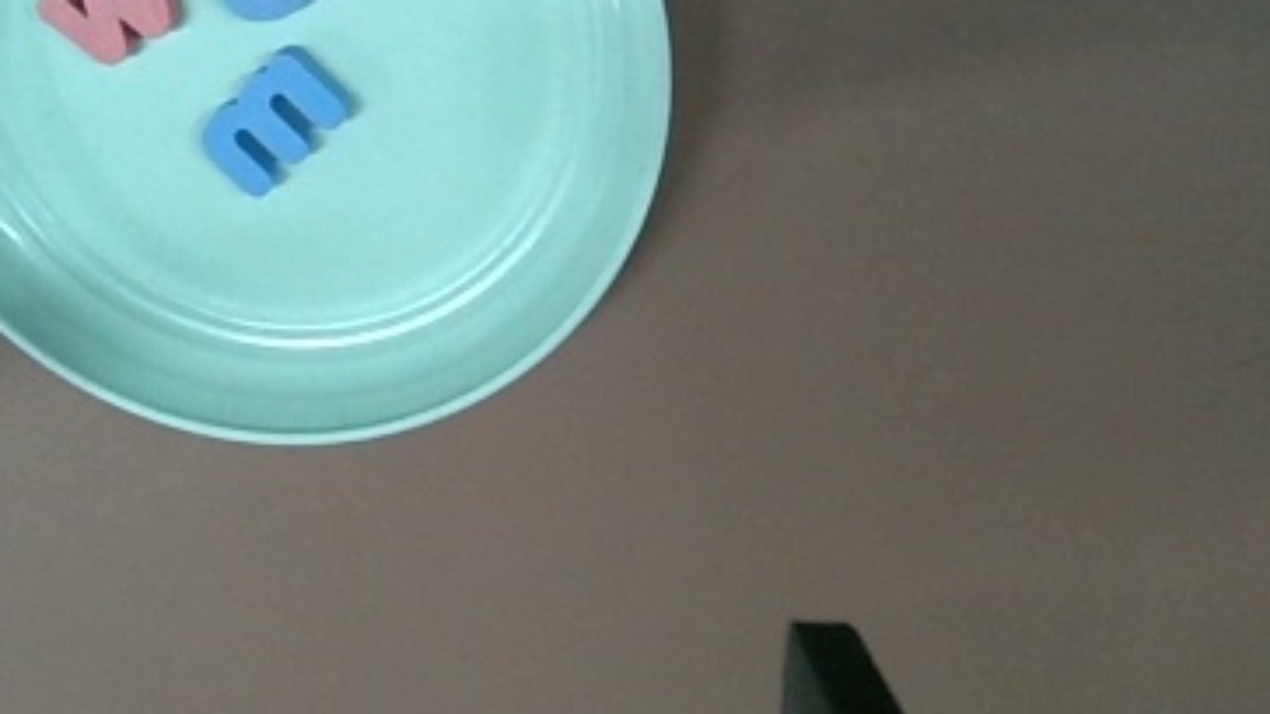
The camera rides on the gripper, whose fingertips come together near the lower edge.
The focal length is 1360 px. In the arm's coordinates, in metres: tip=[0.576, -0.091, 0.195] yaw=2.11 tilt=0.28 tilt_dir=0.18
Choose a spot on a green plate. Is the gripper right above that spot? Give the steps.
Green plate: at (498, 267)
Where the gripper would land: (505, 156)
Error right in the picture ≈ -0.003 m
Error up in the picture ≈ -0.030 m
Picture right, in the arm's axes = (cos(yaw), sin(yaw)) = (cos(2.11), sin(2.11)) = (-0.513, 0.858)
Picture up, in the arm's axes = (-sin(yaw), cos(yaw)) = (-0.858, -0.513)
Move = error right × picture right + error up × picture up = -0.003 × (-0.513, 0.858) + (-0.030) × (-0.858, -0.513) = (0.027, 0.013) m
Target = tip + move = (0.576, -0.091) + (0.027, 0.013) = (0.603, -0.078) m
Distance to move = √(0.027² + 0.013²) = 0.030 m
Lined up (within 0.02 m)? 0.030 ≥ 0.02, so no
